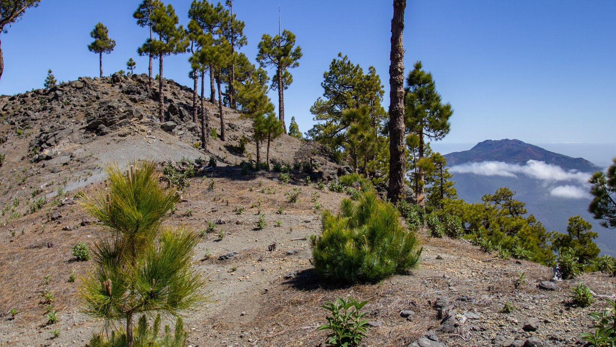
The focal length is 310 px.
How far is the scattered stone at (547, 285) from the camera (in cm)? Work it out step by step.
Opposite edges: (538, 285), (557, 287)
True span ≈ 21.7 cm
Span in pixels = √((557 - 538)² + (287 - 285)²) = 19 px
Depth = focal length · true span / span in pixels = 310 · 21.7 / 19 = 354.1 cm
